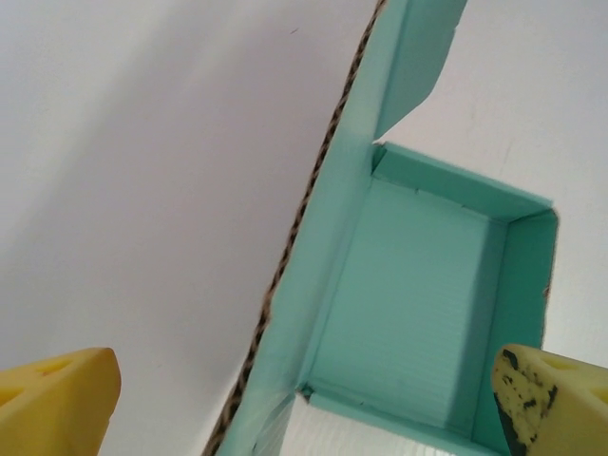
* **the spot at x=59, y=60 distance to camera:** 0.26 metres
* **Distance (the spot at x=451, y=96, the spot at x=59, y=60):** 0.28 metres
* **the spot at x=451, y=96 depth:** 0.28 metres
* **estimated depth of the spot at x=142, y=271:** 0.22 metres
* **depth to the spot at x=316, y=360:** 0.22 metres
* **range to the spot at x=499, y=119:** 0.28 metres
